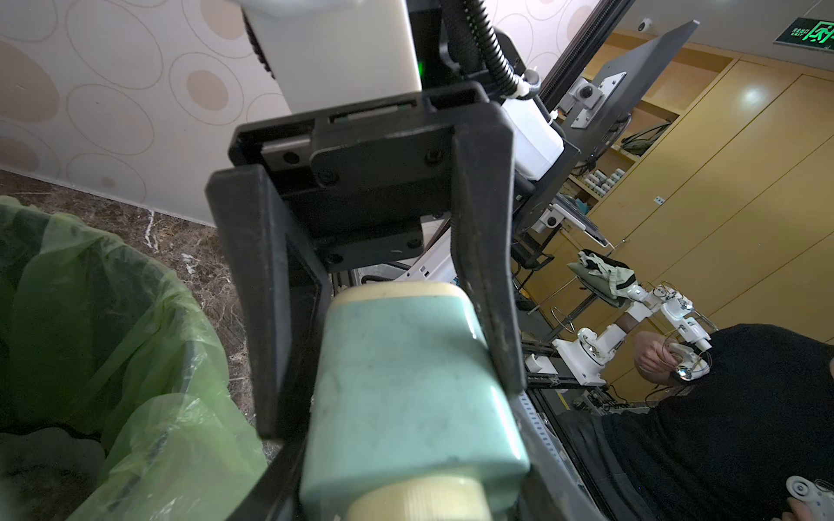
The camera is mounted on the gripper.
- gripper lateral delta to the green-bagged bin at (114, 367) (mm): left: 206
- the green-bagged bin along-axis offset from the jaw tips (mm): 85
